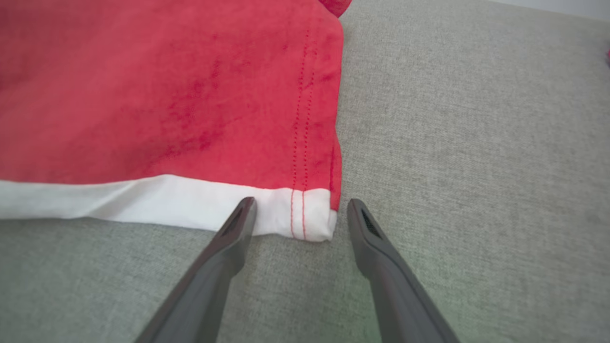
(1) What's the distance to the spot at [522, 152] from the camera position? Reply in plain English.
Solution: Relative to the camera, the spot at [522, 152] sits at a depth of 115 mm.
(2) What's the distance to the spot at [327, 193] from the camera position? Reply in plain English.
Solution: Relative to the camera, the spot at [327, 193] sits at a depth of 97 mm.
(3) What's the distance to the spot at [315, 219] from the camera position? Reply in plain English.
Solution: Relative to the camera, the spot at [315, 219] sits at a depth of 93 mm.
(4) What's the distance to the spot at [81, 198] from the camera position? Reply in plain English.
Solution: Relative to the camera, the spot at [81, 198] sits at a depth of 91 mm.
(5) What's the distance to the spot at [418, 139] from the camera position? Reply in plain English.
Solution: Relative to the camera, the spot at [418, 139] sits at a depth of 119 mm.
(6) What's the distance to the spot at [553, 37] from the camera position? Reply in plain English.
Solution: Relative to the camera, the spot at [553, 37] sits at a depth of 179 mm.
